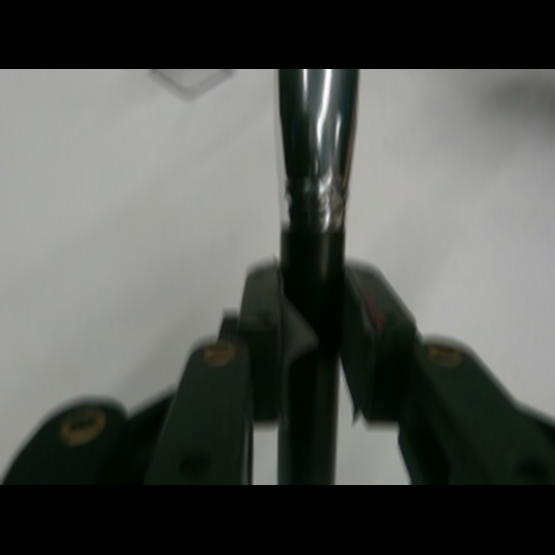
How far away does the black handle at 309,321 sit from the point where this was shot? 3.4 inches
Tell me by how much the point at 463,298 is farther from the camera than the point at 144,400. 1.8 inches
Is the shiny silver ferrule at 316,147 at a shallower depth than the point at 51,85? Yes
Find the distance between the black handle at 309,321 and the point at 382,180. 7.2 inches
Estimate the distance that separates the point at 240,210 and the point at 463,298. 5.3 inches
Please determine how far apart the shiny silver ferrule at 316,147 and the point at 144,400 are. 5.4 inches
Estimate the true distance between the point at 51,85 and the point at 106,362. 7.6 inches
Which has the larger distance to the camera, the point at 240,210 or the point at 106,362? The point at 240,210
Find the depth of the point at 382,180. 9.5 inches
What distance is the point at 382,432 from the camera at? 6.8 inches
